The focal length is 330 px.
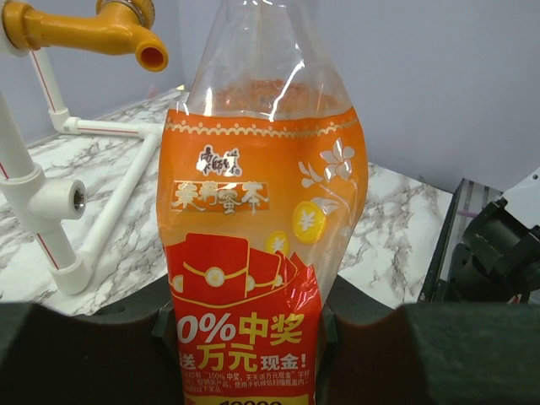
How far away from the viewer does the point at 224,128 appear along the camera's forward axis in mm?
75

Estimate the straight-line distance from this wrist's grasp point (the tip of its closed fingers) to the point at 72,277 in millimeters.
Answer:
317

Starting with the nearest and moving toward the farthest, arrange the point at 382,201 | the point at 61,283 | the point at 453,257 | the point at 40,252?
the point at 61,283 → the point at 40,252 → the point at 453,257 → the point at 382,201

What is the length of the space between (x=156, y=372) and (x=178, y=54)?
0.936m

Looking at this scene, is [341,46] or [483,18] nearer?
[483,18]

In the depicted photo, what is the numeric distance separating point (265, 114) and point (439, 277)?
1.580ft

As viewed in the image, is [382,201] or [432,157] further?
[432,157]

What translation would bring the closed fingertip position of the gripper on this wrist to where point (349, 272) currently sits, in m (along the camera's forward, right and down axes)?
(0.317, 0.115, 0.075)

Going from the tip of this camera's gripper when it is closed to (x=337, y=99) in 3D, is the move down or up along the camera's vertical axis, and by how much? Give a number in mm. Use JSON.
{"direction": "up", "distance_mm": 48}

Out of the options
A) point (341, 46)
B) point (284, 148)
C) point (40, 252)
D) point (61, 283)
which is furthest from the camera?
point (341, 46)

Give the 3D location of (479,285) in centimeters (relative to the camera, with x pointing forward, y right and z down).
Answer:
(40.7, 25.7, 9.8)

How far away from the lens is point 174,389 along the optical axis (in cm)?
7.9

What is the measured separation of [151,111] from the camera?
0.774 metres

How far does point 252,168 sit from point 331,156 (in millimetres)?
22

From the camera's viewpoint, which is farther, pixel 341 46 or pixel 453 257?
pixel 341 46

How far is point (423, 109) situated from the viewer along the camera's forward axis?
63.5 cm

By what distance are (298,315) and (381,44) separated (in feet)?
2.167

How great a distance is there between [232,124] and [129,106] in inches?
32.08

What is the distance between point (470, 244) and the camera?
385mm

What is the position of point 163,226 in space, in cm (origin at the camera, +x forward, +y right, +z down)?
(7.4, -2.4, 0.4)

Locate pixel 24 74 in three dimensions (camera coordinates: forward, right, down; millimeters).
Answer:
(574, -436, -231)

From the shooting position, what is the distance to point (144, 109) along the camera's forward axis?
2.564 ft

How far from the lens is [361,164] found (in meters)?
0.088

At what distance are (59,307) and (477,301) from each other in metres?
0.508

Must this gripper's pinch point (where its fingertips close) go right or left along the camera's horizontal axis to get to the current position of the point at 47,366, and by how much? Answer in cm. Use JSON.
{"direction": "left", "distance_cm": 2.1}

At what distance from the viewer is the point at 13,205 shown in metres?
0.288

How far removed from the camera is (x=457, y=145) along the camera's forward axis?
638 mm
